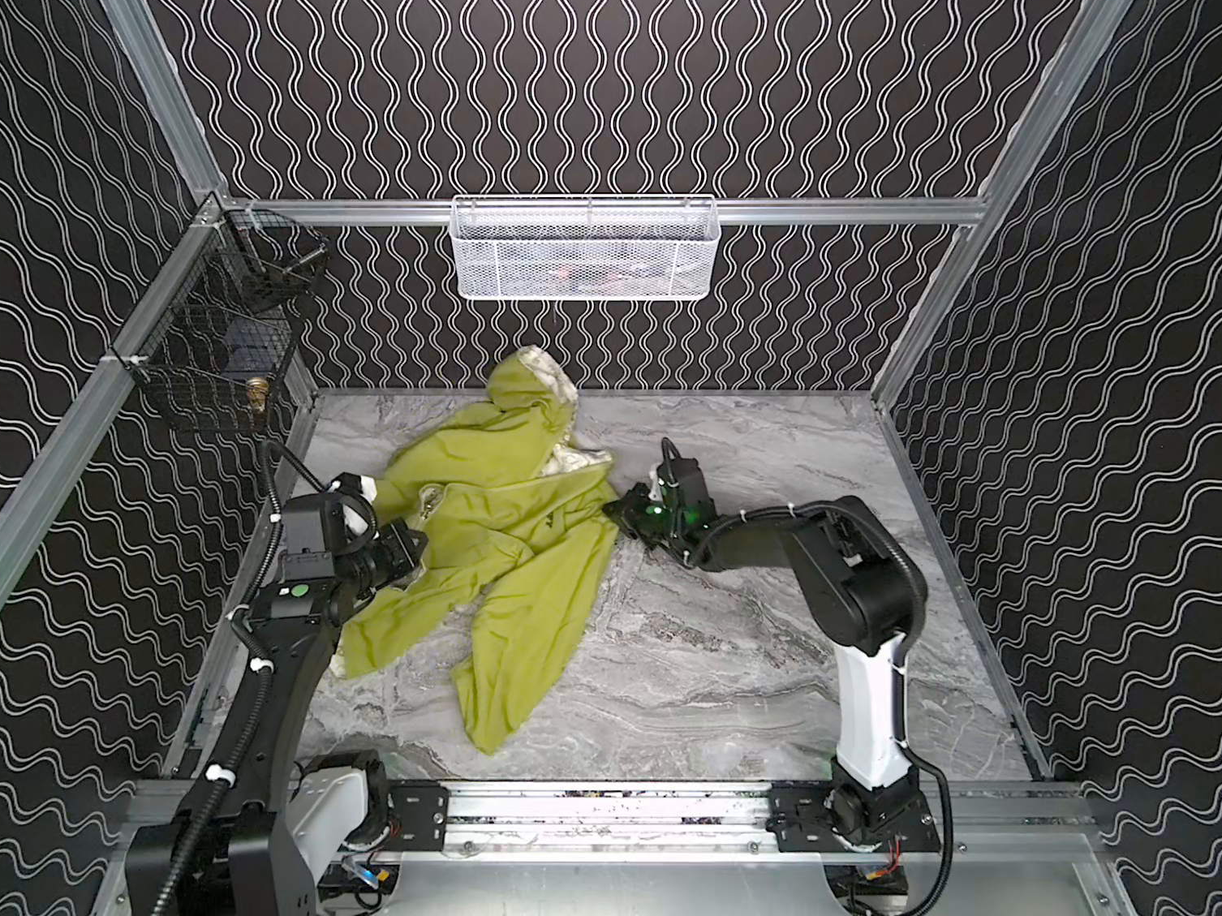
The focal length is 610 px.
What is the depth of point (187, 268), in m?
0.828
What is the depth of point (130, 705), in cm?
76.7
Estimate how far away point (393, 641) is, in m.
0.897
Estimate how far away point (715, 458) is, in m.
1.124
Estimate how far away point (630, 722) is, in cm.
83.2
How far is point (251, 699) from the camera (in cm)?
48.2
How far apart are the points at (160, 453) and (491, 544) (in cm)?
47.1
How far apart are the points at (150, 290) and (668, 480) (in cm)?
73.0
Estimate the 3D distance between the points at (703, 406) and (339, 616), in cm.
83.3
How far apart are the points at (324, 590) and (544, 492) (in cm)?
49.1
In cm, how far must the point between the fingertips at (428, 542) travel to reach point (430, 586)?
12.4
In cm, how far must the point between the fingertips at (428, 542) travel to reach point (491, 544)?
13.5
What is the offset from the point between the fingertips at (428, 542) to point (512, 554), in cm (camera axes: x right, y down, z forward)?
10.6, 3.4, 11.0
